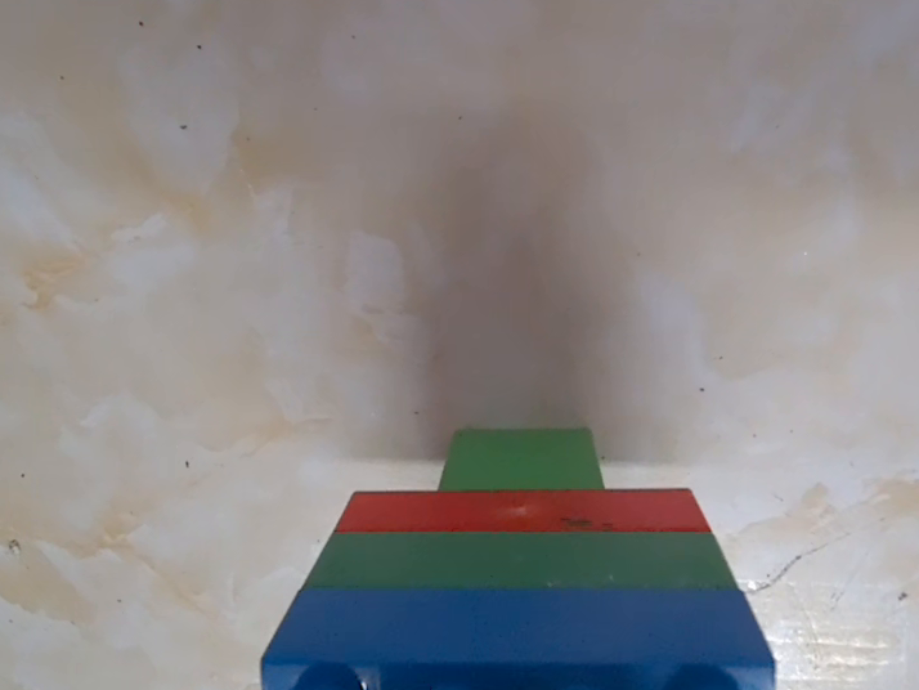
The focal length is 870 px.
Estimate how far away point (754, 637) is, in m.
0.115
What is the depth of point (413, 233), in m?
0.189
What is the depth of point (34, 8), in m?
0.181
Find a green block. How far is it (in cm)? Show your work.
Location: (493, 460)
Edge pixels: (445, 459), (597, 459)
Size in the image = 597 − 445 = 152 px
Real size ≈ 3.2 cm
Distance = focal length × real size / size in the image = 870 × 3.2 / 152 = 18.3 cm
